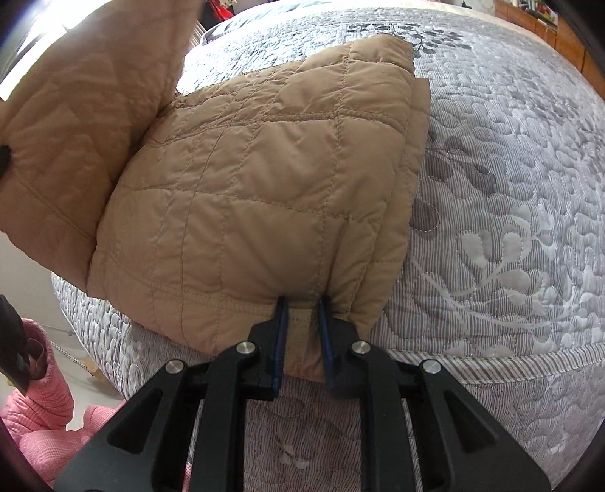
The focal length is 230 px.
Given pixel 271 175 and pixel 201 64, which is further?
pixel 201 64

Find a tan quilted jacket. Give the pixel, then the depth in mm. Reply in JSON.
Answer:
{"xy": [265, 181], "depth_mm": 110}

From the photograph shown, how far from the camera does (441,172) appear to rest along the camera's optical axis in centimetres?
13.4

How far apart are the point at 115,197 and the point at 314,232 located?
181 mm

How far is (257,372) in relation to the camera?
6.9 cm

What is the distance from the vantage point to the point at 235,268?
11.3 centimetres

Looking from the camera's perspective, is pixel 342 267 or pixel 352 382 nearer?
pixel 352 382

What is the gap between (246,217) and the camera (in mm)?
110

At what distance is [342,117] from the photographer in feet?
0.347

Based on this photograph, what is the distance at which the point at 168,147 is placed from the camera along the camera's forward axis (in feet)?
0.467

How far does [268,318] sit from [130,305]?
11.9 centimetres

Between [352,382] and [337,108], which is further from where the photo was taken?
[337,108]

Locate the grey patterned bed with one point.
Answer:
(511, 189)

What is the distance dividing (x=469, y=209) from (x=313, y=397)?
151mm

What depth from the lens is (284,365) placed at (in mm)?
107

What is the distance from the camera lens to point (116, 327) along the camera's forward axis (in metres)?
0.189

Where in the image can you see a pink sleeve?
[37,416]

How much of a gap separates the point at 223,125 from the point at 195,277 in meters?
0.098

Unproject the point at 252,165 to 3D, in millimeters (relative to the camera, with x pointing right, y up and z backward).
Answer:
(-27, 43, -114)

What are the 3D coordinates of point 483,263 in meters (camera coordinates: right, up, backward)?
(0.109, -0.009, -0.109)
